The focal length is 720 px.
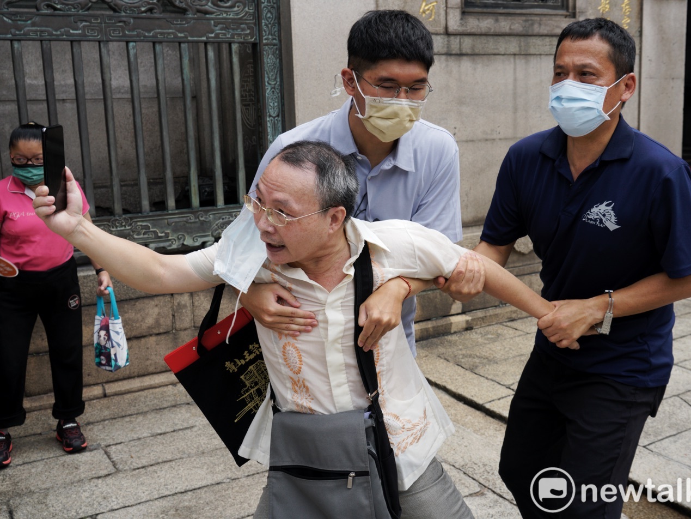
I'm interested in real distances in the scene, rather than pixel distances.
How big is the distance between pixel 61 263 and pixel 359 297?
2.77 meters

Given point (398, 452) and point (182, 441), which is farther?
point (182, 441)

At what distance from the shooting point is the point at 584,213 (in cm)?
252

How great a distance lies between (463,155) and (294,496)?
189 inches

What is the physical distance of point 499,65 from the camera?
645 cm

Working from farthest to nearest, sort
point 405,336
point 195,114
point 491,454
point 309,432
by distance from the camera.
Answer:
point 195,114 → point 491,454 → point 405,336 → point 309,432

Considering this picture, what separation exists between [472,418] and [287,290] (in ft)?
9.20

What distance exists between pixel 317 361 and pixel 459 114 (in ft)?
15.1

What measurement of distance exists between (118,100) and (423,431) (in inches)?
200

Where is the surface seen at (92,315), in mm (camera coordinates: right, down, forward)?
(-1785, 397, 5034)

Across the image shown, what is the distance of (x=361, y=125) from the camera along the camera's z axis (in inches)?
107

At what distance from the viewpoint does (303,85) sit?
5407mm

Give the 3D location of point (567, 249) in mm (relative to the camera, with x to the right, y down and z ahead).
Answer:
(807, -35, 2621)

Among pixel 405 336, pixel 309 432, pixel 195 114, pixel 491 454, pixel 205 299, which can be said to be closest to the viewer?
pixel 309 432

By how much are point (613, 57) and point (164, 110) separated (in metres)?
3.47

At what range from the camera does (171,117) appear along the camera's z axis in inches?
257

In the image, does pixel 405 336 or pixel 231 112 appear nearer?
pixel 405 336

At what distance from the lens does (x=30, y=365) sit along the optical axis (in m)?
4.83

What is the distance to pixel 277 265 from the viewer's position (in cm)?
214

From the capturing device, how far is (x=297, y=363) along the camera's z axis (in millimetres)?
2137

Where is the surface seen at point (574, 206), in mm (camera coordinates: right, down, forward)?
(813, -188, 2553)

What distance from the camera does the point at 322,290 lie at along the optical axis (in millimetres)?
2115

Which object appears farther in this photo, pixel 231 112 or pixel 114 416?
pixel 231 112
